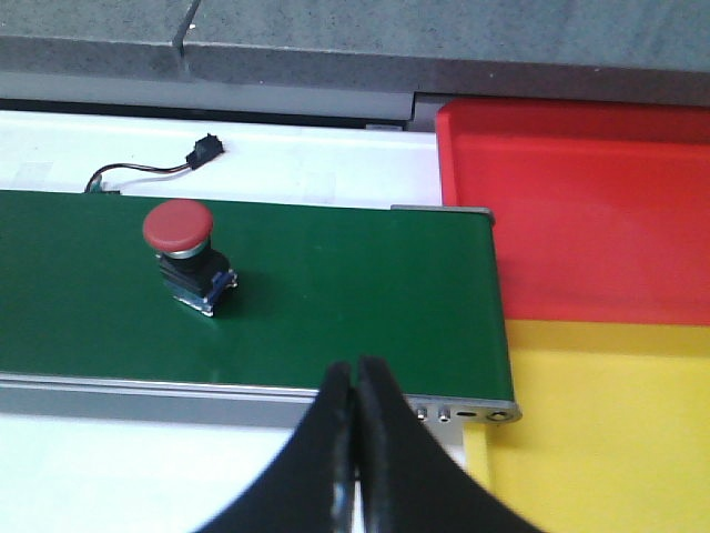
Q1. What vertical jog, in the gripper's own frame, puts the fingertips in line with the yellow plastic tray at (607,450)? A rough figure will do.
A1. In the gripper's own frame, the yellow plastic tray's up/down displacement from the approach line is 19 centimeters down.

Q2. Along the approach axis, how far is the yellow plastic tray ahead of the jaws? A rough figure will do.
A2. Along the tool axis, the yellow plastic tray sits beyond the tool tip by 21 centimeters.

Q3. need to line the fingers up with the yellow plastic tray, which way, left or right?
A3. In this image, the yellow plastic tray sits on the gripper's right.

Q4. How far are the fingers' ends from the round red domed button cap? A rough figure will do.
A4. The round red domed button cap lies roughly 22 centimeters from the fingertips.

